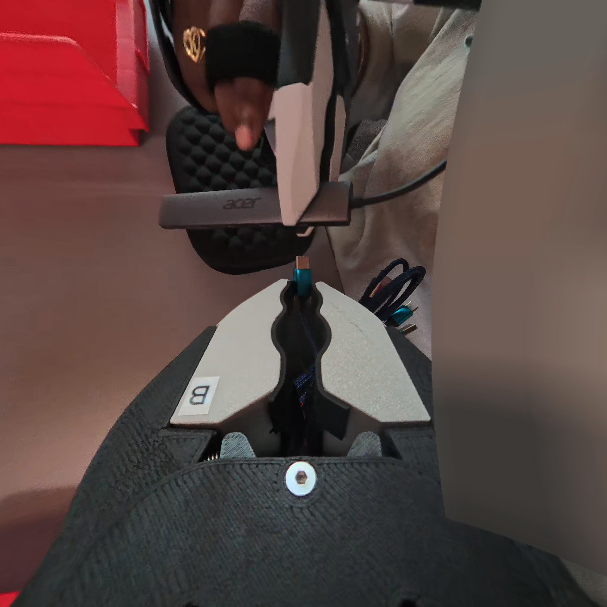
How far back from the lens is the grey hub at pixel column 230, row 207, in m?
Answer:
0.139 m
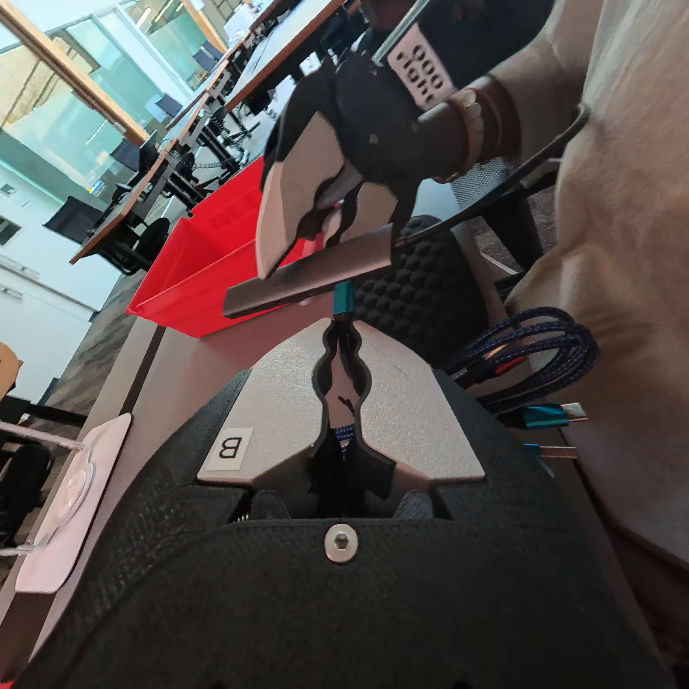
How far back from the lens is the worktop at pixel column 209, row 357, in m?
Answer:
0.430 m
